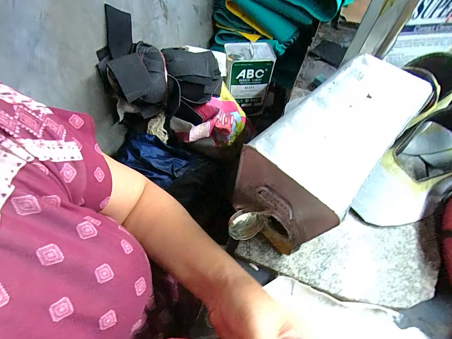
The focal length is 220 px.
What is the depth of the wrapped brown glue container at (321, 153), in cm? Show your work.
Edges: (391, 63), (265, 236)
True size: about 28.2 cm
Size in the image = sqrt((391 - 265)^2 + (236 - 63)^2) = 214 px
Depth = focal length * true size / size in the image = 220 * 28.2 / 214 = 29.0 cm
